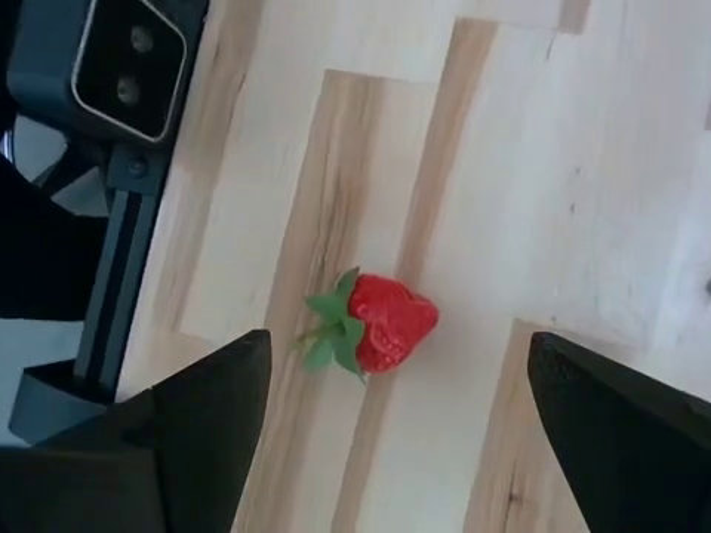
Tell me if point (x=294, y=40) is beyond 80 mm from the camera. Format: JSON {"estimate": true}
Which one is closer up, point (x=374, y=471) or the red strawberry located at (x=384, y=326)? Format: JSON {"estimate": "red strawberry located at (x=384, y=326)"}
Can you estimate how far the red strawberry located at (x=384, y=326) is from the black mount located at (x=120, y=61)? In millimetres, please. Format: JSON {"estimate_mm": 120}
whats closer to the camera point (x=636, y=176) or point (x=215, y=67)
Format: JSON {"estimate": "point (x=636, y=176)"}
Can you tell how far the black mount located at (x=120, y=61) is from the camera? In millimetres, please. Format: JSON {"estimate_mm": 156}
